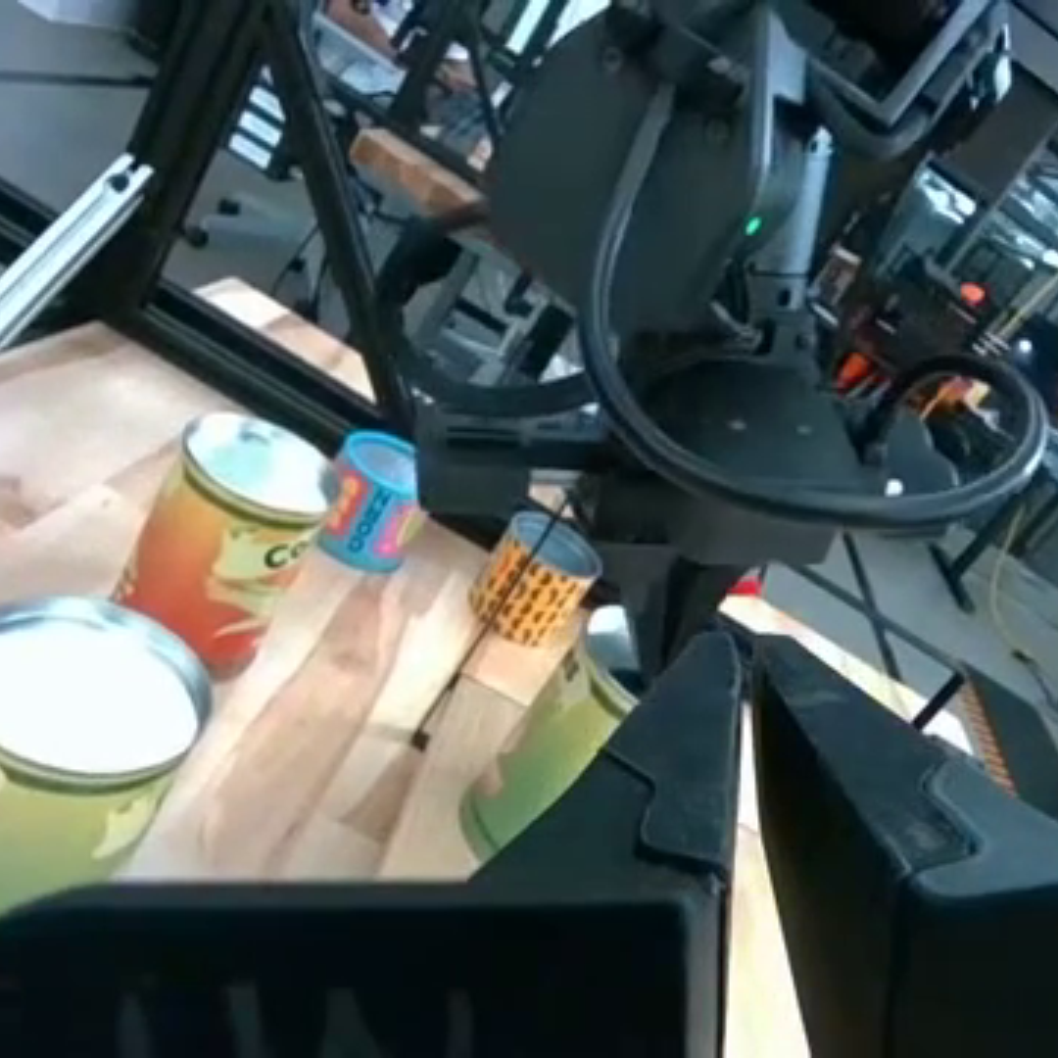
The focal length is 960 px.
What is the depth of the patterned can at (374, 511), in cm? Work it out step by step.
Actual size ≈ 8.1 cm
Edge pixels: (363, 569), (390, 437)
Size in pixels = √((390 - 363)² + (569 - 437)²) = 135 px
Distance = focal length · actual size / size in pixels = 960 · 8.1 / 135 = 57.6 cm
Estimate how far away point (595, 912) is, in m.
0.04
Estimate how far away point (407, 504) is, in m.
0.55
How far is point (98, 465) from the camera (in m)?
0.49
